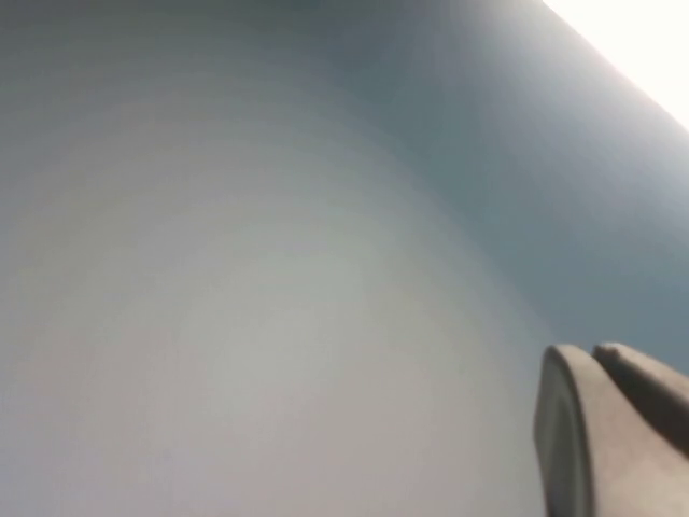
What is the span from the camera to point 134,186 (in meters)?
0.524

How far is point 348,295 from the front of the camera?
56.3cm

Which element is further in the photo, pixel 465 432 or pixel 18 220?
pixel 465 432

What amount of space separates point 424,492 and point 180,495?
0.203 metres

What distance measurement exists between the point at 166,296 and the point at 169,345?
39 mm

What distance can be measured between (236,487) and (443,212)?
11.74 inches

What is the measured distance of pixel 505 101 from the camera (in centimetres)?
63.6

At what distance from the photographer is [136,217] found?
0.521 meters

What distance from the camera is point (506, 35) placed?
2.114 ft

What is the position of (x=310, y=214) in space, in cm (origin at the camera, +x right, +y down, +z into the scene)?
(-2.2, -4.5, 56.4)

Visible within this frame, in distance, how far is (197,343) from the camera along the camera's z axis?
521mm

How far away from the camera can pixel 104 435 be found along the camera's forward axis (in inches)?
19.37

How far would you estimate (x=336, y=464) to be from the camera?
0.539 m

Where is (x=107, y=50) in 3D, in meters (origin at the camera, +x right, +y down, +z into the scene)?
(-0.186, -0.176, 0.533)

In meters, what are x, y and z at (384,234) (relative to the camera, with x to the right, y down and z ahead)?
(0.044, -0.028, 0.582)

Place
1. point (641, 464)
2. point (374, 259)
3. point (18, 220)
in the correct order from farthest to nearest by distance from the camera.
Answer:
point (374, 259), point (18, 220), point (641, 464)

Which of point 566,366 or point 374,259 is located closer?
point 566,366

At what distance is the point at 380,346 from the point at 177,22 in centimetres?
32.6

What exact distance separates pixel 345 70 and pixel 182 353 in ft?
0.948

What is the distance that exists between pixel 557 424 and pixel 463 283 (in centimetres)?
50.9

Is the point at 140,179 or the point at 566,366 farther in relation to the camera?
the point at 140,179

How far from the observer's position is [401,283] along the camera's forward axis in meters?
0.579

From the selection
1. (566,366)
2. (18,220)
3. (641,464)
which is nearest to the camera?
(641,464)
